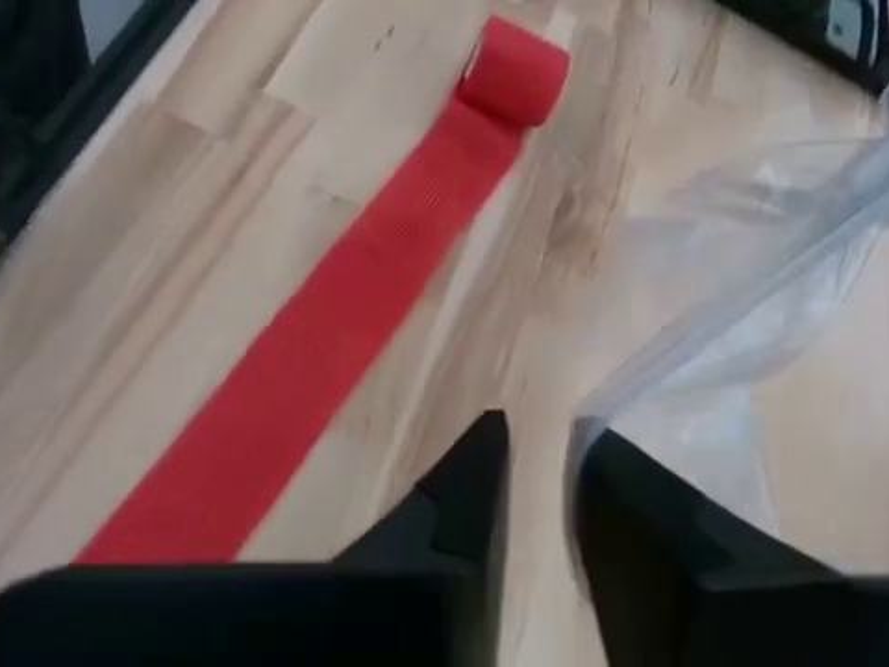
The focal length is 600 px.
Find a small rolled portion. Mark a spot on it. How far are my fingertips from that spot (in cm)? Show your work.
Where the fingertips would meet: at (545, 439), depth ≈ 10.9 cm
Small rolled portion: at (513, 69), depth ≈ 32.6 cm
Forward = object depth - fingertip depth = 32.6 - 10.9 = 21.7 cm
Right of the fingertips ≈ 0.4 cm
Down from the fingertips ≈ -16.5 cm
Total distance = √(forward² + right² + down²) = √(21.7² + 0.4² + (-16.5)²) = 27.3 cm
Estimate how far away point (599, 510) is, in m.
0.083
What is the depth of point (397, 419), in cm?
28.8
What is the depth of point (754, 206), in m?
0.412
